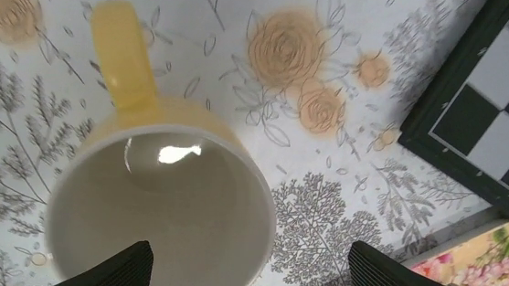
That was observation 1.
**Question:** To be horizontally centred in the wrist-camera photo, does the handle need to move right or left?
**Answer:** Right.

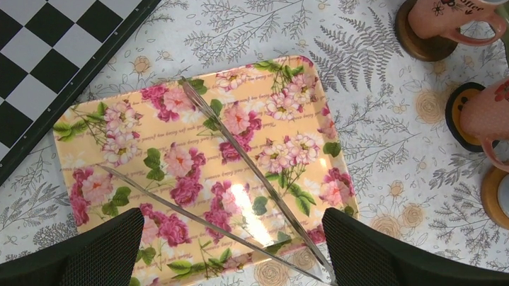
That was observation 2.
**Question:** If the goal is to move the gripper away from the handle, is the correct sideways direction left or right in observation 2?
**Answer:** Left.

